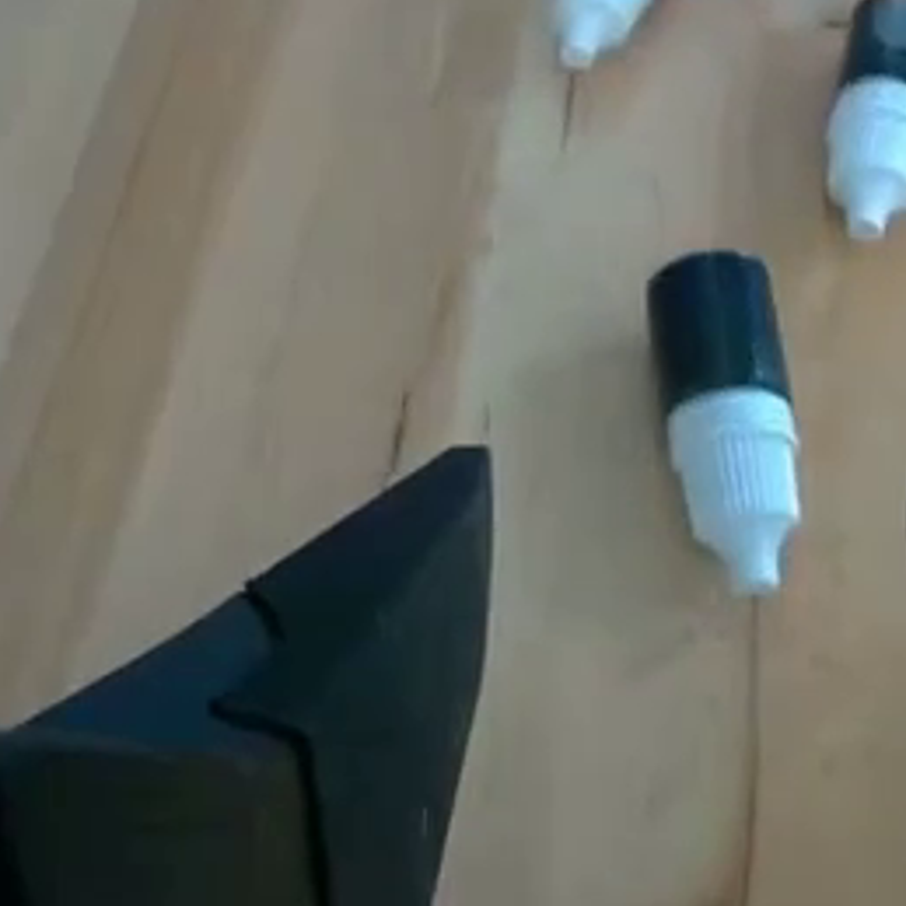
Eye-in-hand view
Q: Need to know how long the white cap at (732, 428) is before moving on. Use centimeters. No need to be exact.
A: 3
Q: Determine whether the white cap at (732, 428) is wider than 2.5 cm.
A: No.
